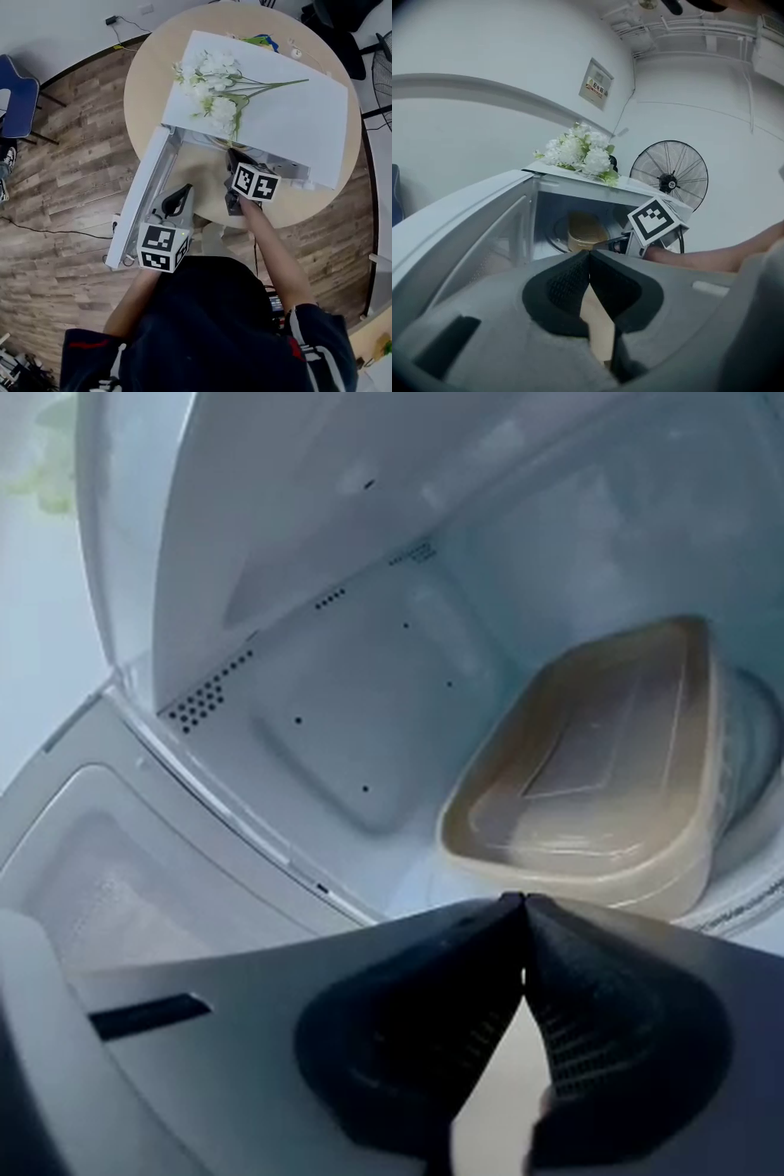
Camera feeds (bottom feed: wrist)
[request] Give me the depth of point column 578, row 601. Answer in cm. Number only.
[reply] 24.8
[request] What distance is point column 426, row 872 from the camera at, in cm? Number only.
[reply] 26.3
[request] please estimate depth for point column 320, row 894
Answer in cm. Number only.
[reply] 23.6
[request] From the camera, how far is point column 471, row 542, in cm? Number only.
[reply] 26.7
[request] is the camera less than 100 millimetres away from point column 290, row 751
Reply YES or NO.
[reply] NO
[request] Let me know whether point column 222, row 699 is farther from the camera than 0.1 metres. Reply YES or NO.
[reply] YES
